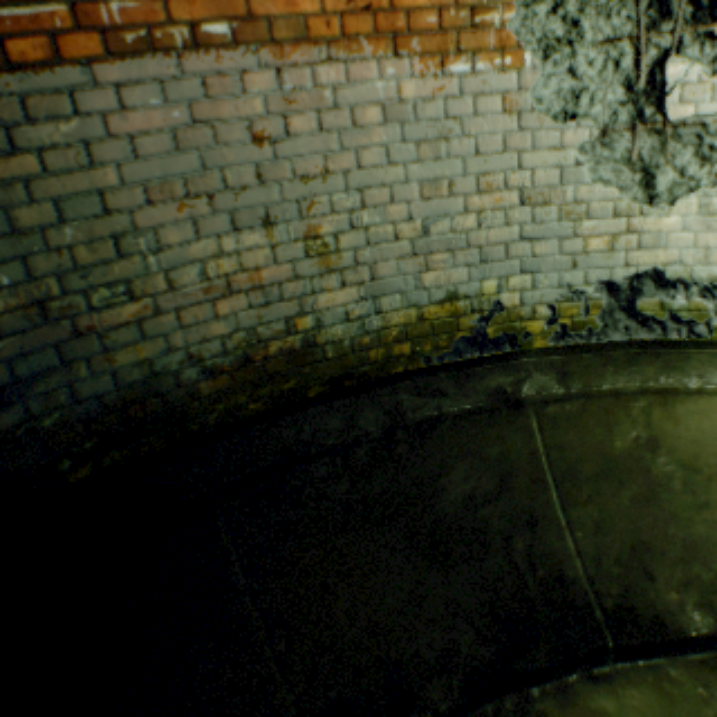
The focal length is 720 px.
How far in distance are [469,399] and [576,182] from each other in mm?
1289

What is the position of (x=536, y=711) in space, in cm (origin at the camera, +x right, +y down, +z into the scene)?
(72, 141, 278)

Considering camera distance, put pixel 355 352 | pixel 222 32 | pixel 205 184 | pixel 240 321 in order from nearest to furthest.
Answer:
1. pixel 222 32
2. pixel 205 184
3. pixel 240 321
4. pixel 355 352

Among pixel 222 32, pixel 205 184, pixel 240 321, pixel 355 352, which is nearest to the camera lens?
pixel 222 32

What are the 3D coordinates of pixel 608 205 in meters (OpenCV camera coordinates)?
(1.29, -0.79, 3.50)

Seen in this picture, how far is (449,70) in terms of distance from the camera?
10.5 ft

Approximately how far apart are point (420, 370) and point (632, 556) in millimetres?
1451

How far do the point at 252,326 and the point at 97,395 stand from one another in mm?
706

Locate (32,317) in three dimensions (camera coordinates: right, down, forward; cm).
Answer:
(-121, -16, 305)

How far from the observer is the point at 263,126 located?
10.3ft

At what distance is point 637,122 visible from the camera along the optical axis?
3294 millimetres

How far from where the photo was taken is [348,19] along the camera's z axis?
3042mm

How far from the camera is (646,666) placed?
9.35ft

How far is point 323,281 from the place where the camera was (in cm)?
353

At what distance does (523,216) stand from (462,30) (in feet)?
3.03

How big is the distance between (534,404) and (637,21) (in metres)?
1.97

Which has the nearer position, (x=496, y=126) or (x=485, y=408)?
(x=496, y=126)

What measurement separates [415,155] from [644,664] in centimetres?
248

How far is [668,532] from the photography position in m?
3.26

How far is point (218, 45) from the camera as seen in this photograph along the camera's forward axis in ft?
9.68

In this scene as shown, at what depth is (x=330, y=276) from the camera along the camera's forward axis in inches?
139

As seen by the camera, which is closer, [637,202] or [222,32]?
[222,32]

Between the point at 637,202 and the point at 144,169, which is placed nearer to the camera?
the point at 144,169
